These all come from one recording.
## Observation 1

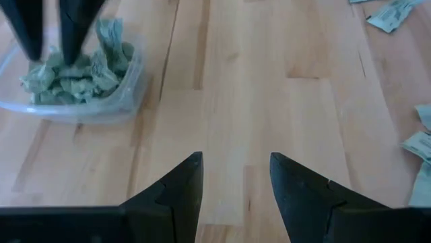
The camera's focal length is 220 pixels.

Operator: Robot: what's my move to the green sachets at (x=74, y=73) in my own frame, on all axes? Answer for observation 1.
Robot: left: 14.9 cm, up: 3.0 cm, forward: 11.6 cm
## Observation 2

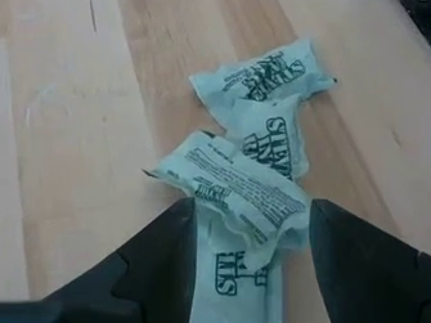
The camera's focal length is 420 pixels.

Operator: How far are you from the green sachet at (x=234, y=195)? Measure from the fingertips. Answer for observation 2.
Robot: 1.7 cm
